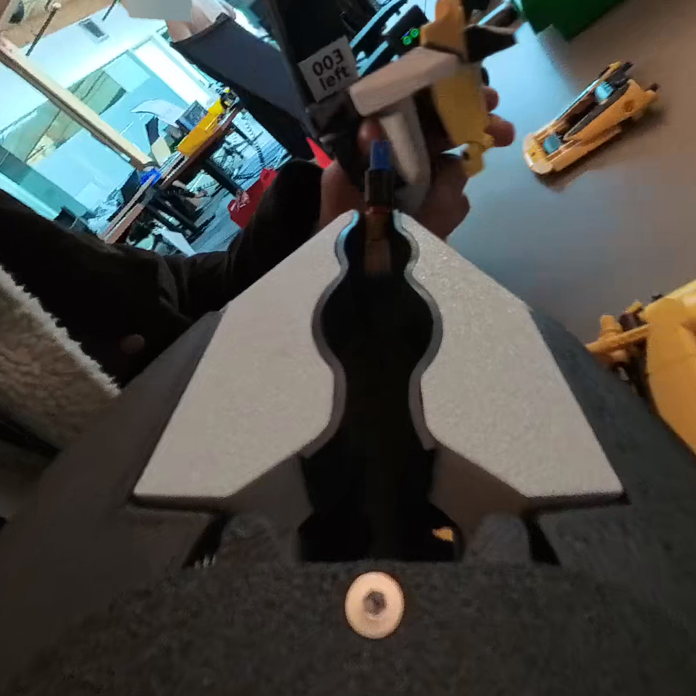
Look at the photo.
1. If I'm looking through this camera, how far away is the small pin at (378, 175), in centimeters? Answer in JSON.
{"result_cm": 12.7}
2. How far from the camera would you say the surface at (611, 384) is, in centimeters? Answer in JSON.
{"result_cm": 7.8}
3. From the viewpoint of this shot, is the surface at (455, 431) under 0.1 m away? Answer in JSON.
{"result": true}
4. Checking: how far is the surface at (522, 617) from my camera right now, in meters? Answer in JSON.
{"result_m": 0.052}
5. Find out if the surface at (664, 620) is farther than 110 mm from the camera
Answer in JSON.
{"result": false}
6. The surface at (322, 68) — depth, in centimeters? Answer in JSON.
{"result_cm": 30.2}
